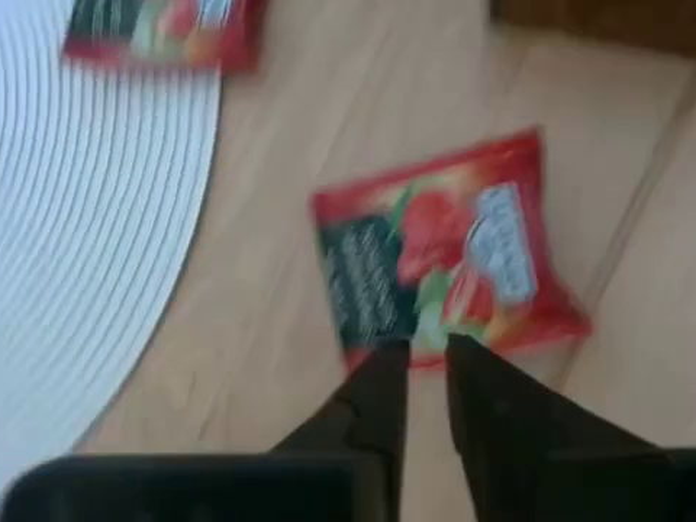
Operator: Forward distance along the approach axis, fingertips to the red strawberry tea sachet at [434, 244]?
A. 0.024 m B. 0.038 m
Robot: B. 0.038 m
